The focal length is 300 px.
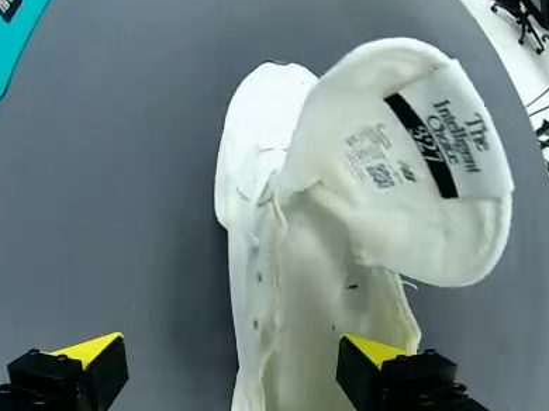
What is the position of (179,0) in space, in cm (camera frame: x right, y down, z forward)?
(-10.1, -24.5, 27.7)

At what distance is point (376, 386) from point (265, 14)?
33.2 centimetres

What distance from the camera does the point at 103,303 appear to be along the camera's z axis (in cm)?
18.6

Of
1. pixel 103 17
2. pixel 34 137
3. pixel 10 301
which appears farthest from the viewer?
pixel 103 17

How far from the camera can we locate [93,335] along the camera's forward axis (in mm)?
178

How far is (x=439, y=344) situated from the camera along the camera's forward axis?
0.201 m

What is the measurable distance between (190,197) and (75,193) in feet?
0.335

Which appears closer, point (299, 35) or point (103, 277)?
point (103, 277)

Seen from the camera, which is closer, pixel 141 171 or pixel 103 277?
pixel 103 277

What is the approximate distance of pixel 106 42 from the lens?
0.832 feet

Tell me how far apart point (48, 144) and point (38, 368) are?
0.805ft

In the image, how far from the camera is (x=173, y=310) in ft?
0.628

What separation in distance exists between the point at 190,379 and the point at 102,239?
0.125 meters

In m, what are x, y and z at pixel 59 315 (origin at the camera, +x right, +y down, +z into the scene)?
(-0.168, 0.086, 0.178)

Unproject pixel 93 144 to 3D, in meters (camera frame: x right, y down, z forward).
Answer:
(-0.154, -0.056, 0.220)

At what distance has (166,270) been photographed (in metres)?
0.198

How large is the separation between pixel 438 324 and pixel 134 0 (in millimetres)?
471

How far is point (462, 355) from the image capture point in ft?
0.655

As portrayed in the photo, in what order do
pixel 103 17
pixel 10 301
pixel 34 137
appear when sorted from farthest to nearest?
pixel 103 17 > pixel 34 137 > pixel 10 301

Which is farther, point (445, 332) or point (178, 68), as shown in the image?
point (178, 68)

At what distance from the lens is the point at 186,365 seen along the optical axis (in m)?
0.181

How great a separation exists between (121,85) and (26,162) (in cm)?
12.1

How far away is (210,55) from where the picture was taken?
25.3cm
